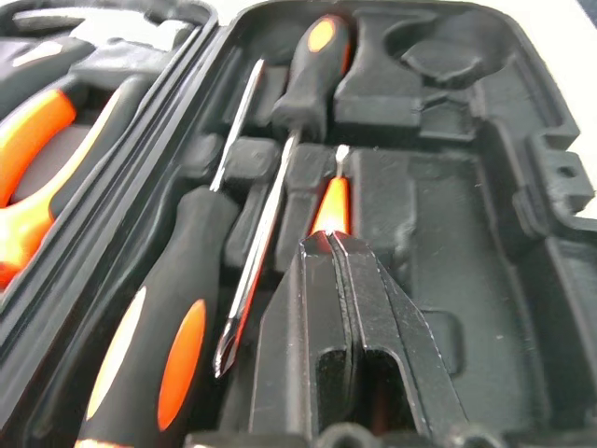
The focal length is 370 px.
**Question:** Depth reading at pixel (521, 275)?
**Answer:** Looks like 0.110 metres.

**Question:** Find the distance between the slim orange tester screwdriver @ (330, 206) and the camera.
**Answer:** Maybe 0.112 metres.

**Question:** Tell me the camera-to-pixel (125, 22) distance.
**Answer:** 0.195 metres, roughly.

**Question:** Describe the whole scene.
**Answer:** An open black plastic tool case holds several screwdrivers with black and orange colouring, and more orange and black handles are visible on the left. Dark gripper jaws reach in from the bottom, in front of a small orange tool. Much of the molded tray on the right is empty.

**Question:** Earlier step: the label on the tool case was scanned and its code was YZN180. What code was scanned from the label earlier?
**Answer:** YZN180

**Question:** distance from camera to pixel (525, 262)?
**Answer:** I'd say 0.109 metres.

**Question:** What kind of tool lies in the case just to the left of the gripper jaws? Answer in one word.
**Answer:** Screwdriver

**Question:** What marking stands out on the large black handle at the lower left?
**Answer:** Orange oval patches

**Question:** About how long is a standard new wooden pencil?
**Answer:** About 19 cm

